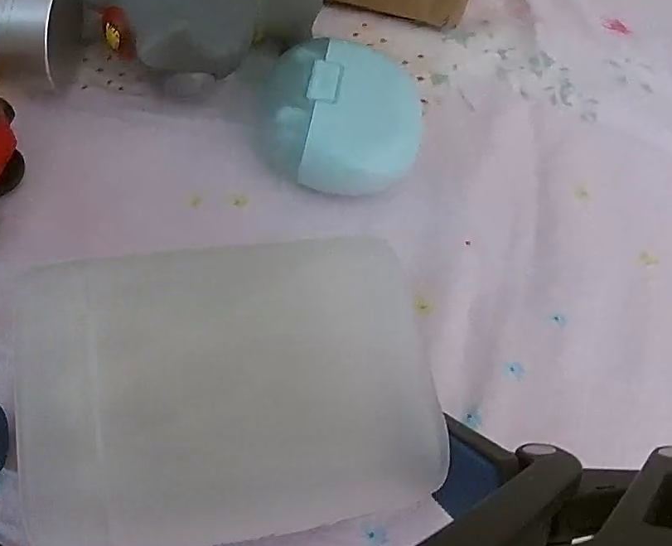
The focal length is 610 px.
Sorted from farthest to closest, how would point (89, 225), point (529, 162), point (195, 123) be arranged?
point (529, 162) > point (195, 123) > point (89, 225)

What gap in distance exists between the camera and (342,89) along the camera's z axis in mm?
180

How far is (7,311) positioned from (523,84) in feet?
0.66

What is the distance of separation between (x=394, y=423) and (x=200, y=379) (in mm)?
36

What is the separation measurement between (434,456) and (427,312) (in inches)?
2.74

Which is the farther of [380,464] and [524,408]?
[524,408]

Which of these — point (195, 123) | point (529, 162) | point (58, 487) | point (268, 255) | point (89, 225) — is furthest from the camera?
point (529, 162)

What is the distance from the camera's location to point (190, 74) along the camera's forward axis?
0.575 ft

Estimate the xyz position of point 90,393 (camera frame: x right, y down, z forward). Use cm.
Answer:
(-4.4, 2.2, 10.4)

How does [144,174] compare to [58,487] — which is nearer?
[58,487]

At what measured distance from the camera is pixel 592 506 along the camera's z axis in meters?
0.09

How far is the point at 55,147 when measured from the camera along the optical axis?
6.90 inches

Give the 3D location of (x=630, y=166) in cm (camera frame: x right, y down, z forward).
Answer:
(11.8, -4.1, 22.2)

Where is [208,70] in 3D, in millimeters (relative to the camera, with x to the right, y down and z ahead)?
(-36, -61, 174)

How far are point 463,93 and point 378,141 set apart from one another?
0.207 feet

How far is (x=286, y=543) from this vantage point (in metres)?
0.14

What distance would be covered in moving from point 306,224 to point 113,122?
2.79 inches

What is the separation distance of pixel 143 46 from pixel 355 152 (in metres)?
0.07

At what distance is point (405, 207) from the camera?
190mm

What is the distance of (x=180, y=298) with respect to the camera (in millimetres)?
115

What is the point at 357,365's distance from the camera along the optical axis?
11.4 cm

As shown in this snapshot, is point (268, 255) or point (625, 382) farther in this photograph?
point (625, 382)

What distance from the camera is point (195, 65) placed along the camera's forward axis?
170 mm
